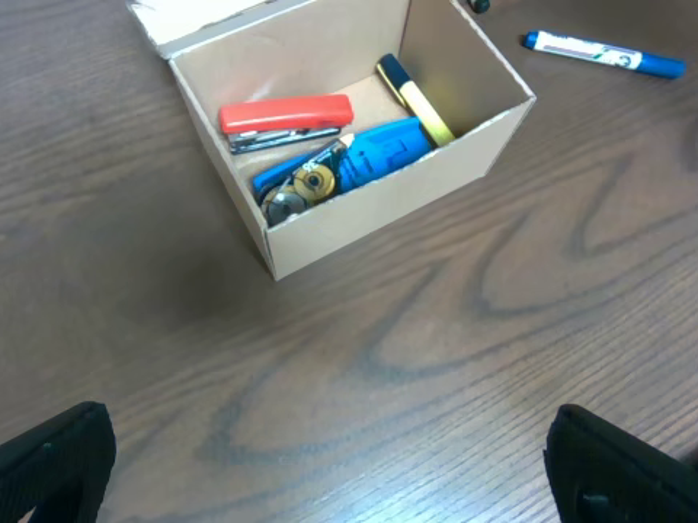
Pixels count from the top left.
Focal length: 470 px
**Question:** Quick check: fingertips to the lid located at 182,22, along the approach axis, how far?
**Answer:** 38.8 cm from the fingertips.

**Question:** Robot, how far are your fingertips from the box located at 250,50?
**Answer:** The box located at 250,50 is 29.2 cm away.

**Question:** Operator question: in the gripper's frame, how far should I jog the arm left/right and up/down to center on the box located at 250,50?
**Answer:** You'd move 5.2 cm to the left and 6.1 cm up.

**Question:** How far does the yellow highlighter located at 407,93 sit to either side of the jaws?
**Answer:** That's 6.6 cm to the right.

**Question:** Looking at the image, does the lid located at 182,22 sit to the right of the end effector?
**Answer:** no

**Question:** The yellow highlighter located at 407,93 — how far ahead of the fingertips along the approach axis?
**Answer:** Estimated 33.6 cm.

